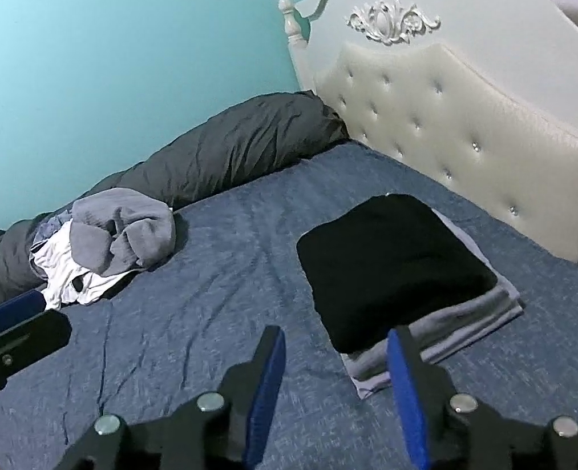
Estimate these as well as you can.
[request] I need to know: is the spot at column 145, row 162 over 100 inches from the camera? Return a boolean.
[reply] False
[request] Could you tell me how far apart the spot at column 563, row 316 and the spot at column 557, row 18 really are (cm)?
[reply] About 42.6 centimeters.
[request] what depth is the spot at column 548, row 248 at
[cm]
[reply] About 49.0 centimeters.
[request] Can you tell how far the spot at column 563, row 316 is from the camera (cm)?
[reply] About 38.2 centimeters.
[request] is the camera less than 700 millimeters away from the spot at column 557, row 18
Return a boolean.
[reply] True
